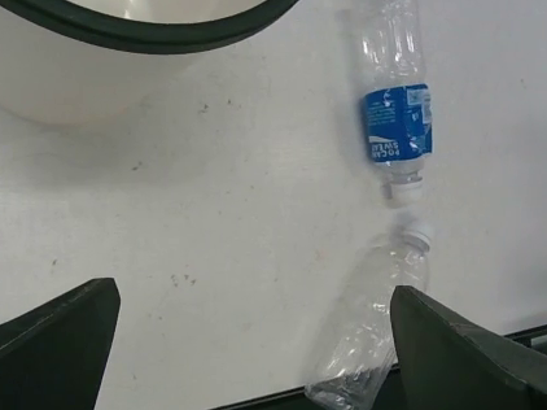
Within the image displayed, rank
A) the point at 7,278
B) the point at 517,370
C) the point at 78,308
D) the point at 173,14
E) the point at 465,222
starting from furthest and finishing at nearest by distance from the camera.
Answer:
1. the point at 465,222
2. the point at 173,14
3. the point at 7,278
4. the point at 78,308
5. the point at 517,370

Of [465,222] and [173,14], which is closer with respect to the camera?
[173,14]

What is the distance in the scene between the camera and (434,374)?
109 millimetres

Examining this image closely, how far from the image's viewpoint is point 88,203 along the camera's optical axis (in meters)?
0.404

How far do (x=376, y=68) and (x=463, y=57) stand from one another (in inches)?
5.37

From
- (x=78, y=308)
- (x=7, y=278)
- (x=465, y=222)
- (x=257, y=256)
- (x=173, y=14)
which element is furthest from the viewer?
(x=465, y=222)

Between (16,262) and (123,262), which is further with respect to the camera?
(123,262)

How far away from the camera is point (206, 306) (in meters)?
0.445

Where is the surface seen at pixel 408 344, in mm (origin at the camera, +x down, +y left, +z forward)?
(36, -35, 130)

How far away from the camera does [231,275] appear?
0.458 metres

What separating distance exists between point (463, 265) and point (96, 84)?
1.554 ft

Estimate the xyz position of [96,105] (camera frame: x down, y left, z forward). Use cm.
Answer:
(-6.7, 12.0, 34.7)

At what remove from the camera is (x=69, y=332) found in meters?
0.113

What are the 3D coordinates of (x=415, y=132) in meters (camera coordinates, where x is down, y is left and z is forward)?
(-0.068, -0.136, 0.494)

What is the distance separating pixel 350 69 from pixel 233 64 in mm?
132

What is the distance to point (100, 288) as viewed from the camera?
5.33 inches

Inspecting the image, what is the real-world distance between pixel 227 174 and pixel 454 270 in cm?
30.2

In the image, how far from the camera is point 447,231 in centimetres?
59.0

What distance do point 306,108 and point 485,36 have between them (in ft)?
0.939

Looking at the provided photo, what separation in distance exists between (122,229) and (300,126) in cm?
19.8

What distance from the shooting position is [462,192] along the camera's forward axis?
1.984 ft

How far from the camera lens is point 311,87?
0.511 meters

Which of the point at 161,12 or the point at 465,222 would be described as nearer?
the point at 161,12
